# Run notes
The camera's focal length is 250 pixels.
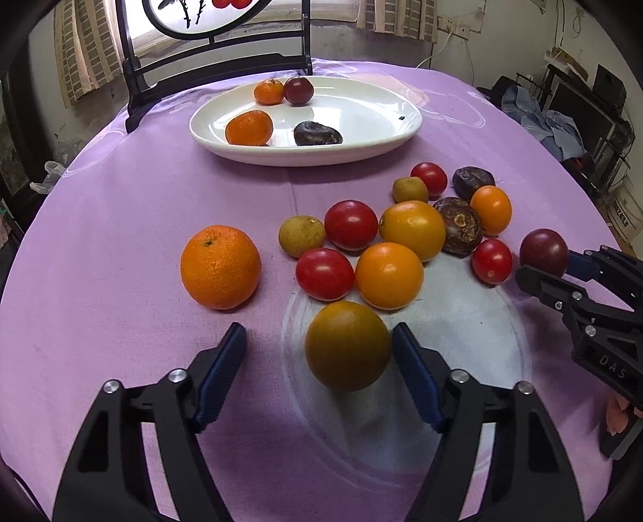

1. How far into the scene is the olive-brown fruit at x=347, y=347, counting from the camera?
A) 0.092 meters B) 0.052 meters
A
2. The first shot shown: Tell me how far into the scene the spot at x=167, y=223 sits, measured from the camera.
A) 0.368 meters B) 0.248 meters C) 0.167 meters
C
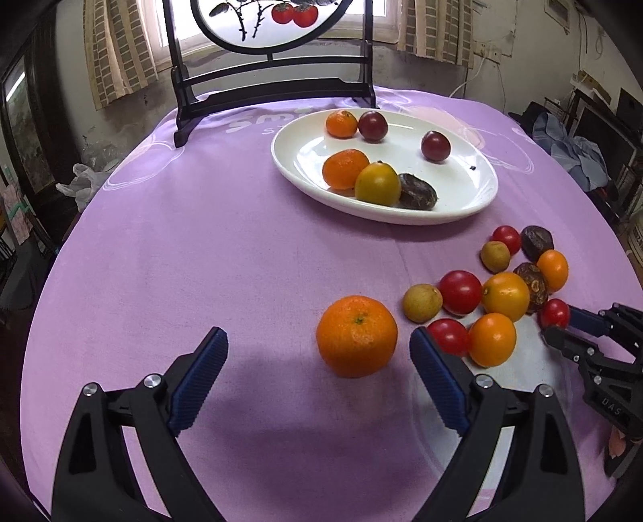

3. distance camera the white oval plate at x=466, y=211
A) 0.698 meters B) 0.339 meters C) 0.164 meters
C
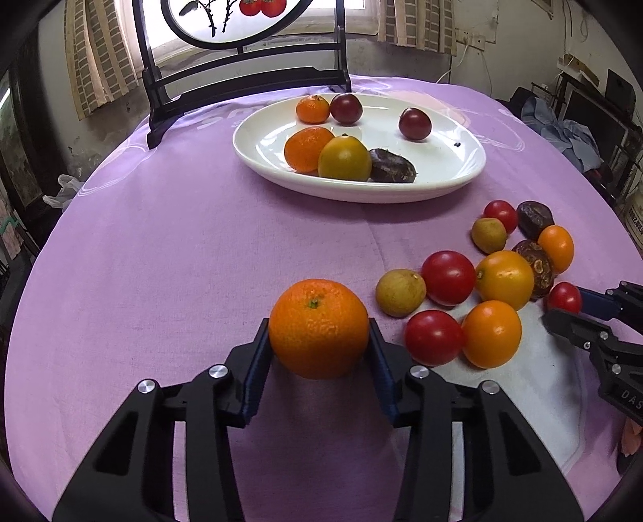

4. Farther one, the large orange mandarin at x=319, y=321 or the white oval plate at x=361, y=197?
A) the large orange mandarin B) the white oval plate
B
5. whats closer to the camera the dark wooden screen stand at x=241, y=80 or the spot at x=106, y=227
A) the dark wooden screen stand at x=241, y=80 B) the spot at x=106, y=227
B
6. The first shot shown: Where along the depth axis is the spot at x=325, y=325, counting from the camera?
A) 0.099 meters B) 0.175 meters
A
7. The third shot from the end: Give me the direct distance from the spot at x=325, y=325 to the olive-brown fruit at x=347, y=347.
0.013 meters
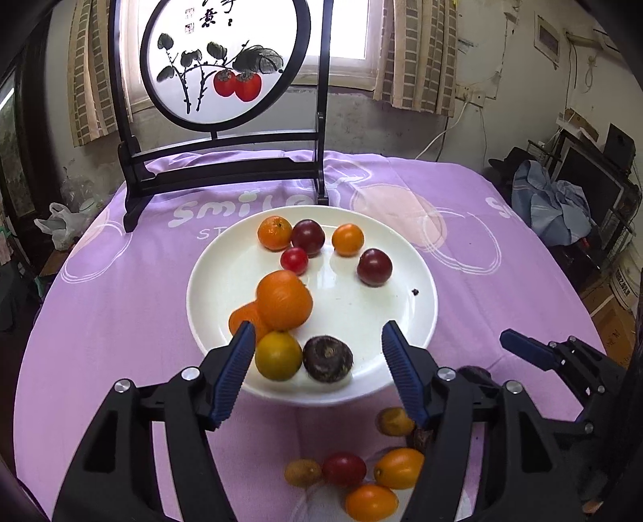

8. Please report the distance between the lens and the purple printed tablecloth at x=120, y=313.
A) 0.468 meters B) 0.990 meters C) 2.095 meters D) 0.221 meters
D
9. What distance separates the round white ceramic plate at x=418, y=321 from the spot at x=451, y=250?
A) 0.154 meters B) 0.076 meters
A
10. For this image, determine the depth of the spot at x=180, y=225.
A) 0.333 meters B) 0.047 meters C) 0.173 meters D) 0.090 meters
A
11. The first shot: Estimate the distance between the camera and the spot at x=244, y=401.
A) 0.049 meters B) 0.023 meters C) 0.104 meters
C
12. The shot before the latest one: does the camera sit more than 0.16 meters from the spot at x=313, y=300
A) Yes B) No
B
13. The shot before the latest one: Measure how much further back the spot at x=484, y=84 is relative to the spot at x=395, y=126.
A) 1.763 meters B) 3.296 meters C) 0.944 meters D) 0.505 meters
D
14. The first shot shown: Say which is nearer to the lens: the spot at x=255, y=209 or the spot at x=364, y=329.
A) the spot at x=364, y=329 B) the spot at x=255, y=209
A
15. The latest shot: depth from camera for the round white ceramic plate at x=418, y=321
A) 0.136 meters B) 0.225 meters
B
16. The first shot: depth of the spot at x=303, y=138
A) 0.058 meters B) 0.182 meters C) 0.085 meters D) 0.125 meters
B
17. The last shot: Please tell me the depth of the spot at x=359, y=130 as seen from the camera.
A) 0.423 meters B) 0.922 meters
B
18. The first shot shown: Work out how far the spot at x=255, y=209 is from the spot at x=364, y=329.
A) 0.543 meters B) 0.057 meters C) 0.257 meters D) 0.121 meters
D
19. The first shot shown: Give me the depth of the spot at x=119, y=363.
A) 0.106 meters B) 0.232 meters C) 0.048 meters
A
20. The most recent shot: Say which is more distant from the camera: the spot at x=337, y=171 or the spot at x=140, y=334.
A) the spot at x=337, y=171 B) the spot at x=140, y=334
A
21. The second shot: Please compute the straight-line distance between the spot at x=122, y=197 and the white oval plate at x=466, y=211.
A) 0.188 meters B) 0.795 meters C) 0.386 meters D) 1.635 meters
C
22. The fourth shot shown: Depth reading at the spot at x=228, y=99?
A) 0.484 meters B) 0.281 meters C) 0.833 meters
B
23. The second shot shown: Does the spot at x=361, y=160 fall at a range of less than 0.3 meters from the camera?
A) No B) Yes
B
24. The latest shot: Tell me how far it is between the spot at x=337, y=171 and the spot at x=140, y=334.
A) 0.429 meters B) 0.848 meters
A
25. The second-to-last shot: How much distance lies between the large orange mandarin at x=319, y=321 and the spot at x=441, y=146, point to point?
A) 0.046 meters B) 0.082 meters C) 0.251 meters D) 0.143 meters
C
